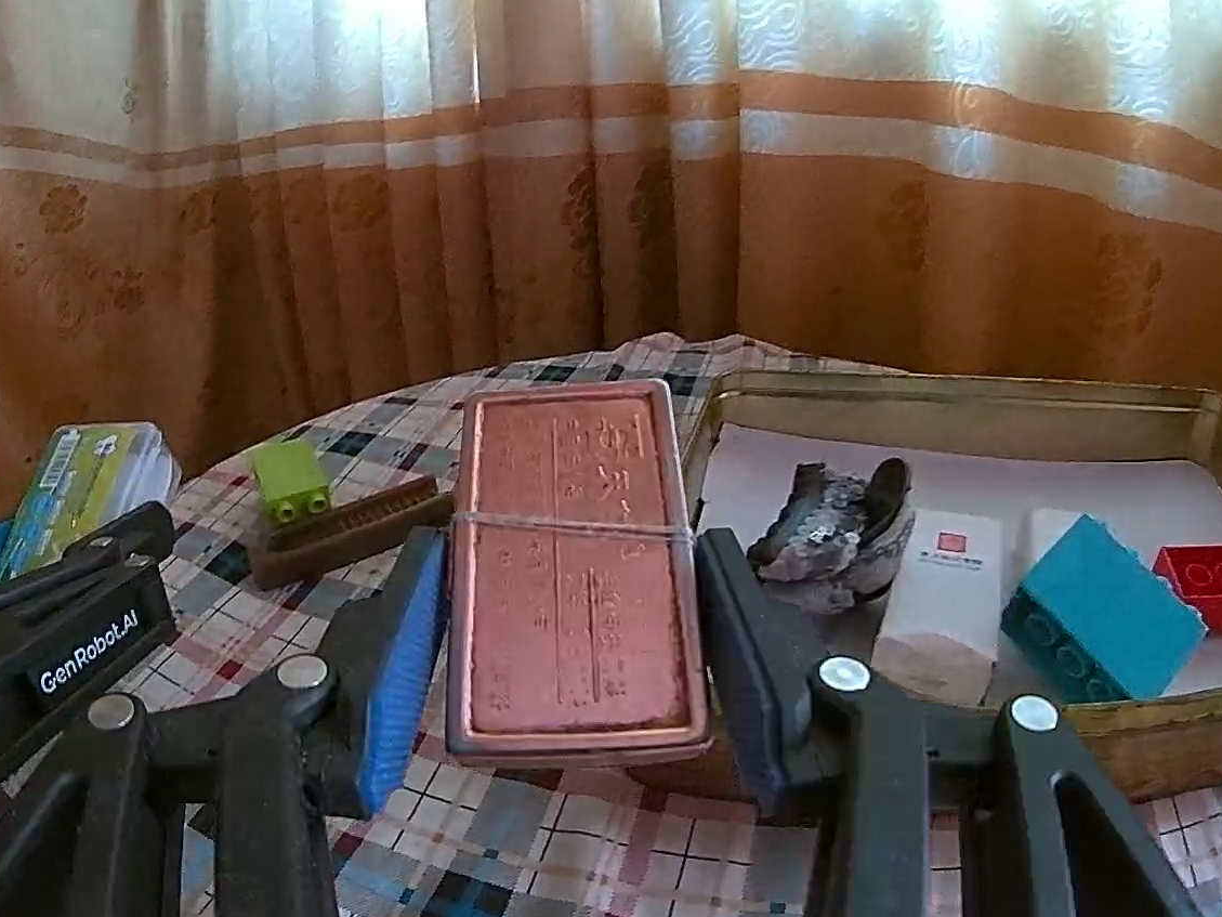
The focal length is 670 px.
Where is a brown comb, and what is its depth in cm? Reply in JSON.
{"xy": [344, 544], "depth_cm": 27.9}
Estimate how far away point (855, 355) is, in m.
0.54
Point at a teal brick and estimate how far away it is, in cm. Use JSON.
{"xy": [1096, 625], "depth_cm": 14.0}
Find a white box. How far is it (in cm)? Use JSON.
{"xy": [940, 592], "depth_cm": 18.7}
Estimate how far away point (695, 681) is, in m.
0.10
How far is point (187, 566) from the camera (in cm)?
26.5
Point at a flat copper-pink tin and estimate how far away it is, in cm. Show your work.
Pixel: (577, 571)
Endpoints: (447, 584), (692, 567)
Size in the image = √((692 - 447)² + (584 - 567)²) = 246 px
True size ≈ 4.2 cm
Depth = focal length × true size / size in the image = 670 × 4.2 / 246 = 11.4 cm
